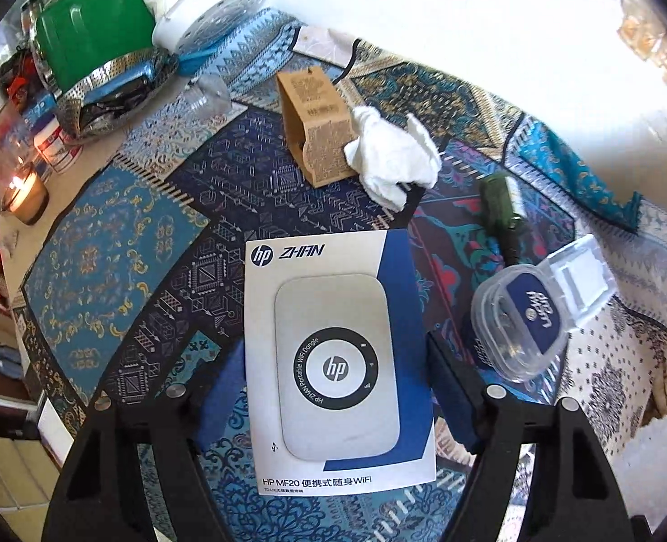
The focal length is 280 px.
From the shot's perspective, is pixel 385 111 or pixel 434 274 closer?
pixel 434 274

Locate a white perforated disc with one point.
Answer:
(218, 13)

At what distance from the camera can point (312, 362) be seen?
0.333 feet

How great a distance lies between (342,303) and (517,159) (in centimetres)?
32.8

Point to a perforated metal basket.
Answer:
(106,94)

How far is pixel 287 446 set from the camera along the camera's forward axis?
0.090m

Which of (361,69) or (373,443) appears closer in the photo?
(373,443)

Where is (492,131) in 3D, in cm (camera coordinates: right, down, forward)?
(20.7, -18.1, 28.6)

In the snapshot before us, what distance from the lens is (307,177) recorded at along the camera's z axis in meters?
0.225

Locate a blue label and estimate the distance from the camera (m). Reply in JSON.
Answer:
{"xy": [530, 315], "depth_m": 0.145}

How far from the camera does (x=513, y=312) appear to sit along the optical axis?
5.74 inches

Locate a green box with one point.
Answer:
(92, 31)

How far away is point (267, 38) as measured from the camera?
0.274 m

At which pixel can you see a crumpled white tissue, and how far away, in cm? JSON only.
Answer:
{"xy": [390, 153], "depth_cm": 20.6}

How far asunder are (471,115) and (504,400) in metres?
0.351

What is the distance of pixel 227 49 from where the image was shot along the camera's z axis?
257mm

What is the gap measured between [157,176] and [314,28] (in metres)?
0.292

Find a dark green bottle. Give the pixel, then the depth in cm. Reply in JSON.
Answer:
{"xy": [501, 203], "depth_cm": 19.9}

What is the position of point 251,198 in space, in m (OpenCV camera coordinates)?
(-0.069, -0.060, 0.221)

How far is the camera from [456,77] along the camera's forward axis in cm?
26.1

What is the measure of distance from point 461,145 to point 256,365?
305 mm

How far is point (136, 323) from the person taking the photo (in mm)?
172

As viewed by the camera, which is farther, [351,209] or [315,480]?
[351,209]
